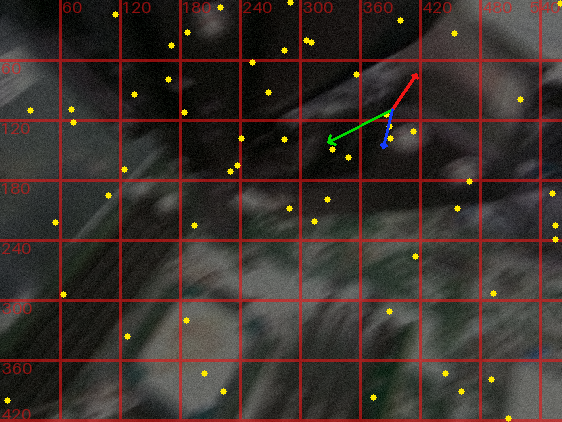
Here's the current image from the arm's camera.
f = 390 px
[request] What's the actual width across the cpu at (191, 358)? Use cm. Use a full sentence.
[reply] The width across the cpu at (191, 358) works out to 4.3 cm.
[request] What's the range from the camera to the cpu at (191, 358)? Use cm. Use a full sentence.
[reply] The cpu at (191, 358) lies at roughly 18.4 cm from the camera.
